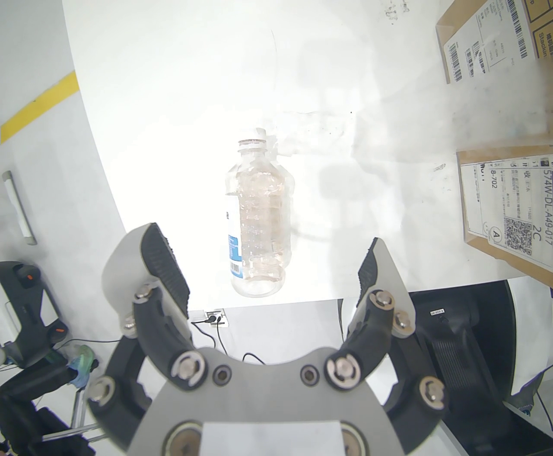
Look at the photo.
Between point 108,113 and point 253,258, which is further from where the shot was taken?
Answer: point 108,113
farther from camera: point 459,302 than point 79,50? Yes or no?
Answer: Yes
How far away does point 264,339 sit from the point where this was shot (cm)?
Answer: 104.3
